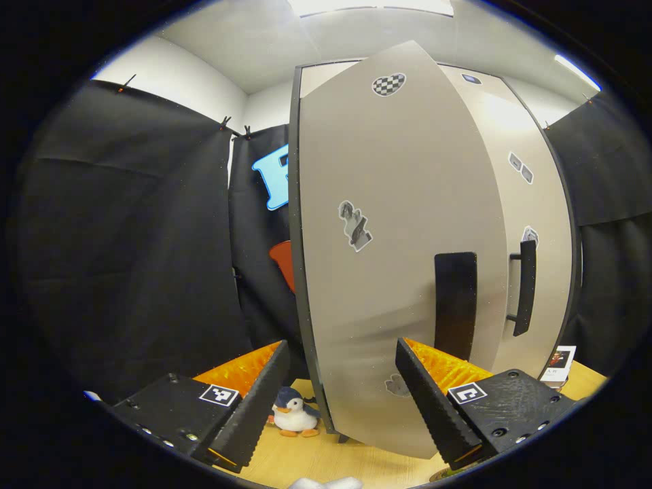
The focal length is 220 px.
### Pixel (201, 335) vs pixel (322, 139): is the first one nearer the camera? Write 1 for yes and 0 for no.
0

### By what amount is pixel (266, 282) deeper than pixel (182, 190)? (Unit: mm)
331 millimetres

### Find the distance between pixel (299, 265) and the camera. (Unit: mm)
332 millimetres

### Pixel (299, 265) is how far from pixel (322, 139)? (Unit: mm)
221 millimetres

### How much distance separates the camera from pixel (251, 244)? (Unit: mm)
1042 millimetres

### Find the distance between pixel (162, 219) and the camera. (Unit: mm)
636 millimetres

